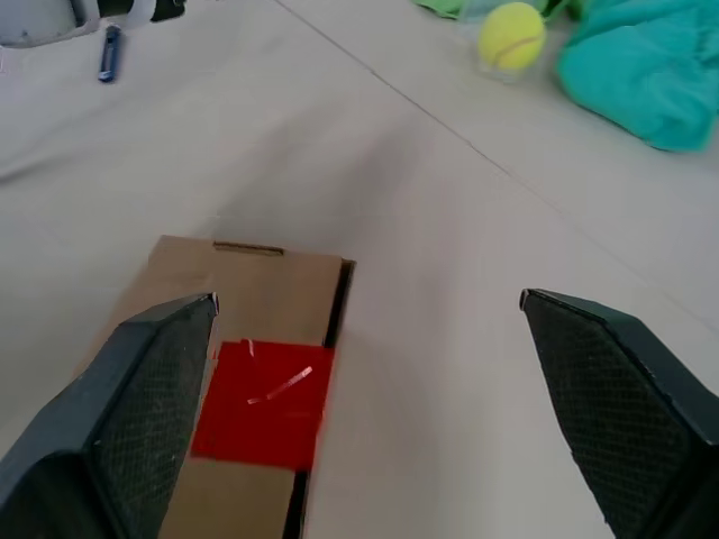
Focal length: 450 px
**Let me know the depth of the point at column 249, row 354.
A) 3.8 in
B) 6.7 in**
B

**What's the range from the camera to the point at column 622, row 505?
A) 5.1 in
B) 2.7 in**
B

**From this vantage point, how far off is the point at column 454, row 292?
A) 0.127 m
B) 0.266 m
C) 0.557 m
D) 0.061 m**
B

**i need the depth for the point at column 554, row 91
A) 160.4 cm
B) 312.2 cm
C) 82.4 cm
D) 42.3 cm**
D

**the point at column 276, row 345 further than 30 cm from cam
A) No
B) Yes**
A

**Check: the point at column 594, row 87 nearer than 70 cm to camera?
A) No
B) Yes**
B

